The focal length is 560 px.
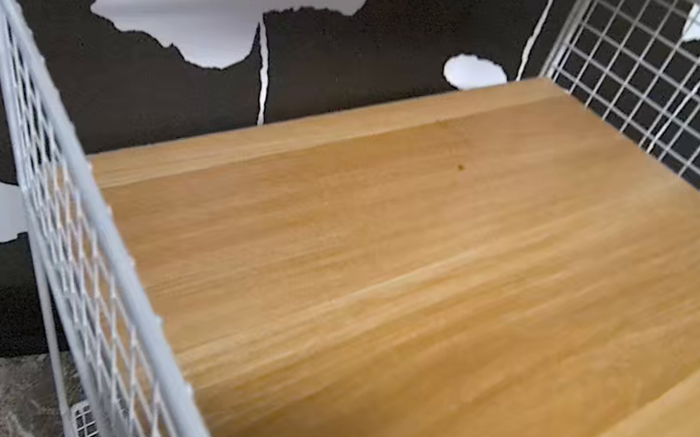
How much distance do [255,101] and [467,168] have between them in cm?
16.4

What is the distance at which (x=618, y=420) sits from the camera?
0.582 ft

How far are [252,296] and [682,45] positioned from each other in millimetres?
442

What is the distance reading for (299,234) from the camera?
0.206 meters

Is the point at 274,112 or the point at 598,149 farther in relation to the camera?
the point at 274,112

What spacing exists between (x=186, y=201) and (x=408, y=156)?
0.103 meters

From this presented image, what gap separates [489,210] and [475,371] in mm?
81

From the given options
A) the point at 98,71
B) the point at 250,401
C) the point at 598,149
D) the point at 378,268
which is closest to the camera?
the point at 250,401

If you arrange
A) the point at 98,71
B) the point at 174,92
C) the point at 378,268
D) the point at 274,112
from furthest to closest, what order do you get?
the point at 274,112
the point at 174,92
the point at 98,71
the point at 378,268

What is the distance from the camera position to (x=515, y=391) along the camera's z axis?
6.92 inches

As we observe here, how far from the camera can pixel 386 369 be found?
0.558 feet

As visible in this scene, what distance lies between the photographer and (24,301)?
1.342 ft

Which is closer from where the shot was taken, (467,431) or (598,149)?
(467,431)

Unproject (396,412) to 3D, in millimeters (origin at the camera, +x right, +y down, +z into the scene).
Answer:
(13, 53, 160)

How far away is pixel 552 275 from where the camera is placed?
8.69 inches

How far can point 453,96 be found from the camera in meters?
0.306

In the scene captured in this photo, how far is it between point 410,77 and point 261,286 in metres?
0.249

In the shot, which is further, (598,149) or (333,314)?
(598,149)

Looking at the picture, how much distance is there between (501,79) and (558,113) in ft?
0.391

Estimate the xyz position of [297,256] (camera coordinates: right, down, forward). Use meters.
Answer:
(-0.019, 0.013, 0.197)

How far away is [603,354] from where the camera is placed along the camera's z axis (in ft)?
0.644

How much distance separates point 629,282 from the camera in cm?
22.8

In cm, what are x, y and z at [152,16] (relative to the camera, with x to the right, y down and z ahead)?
(-11.0, -10.3, 31.2)
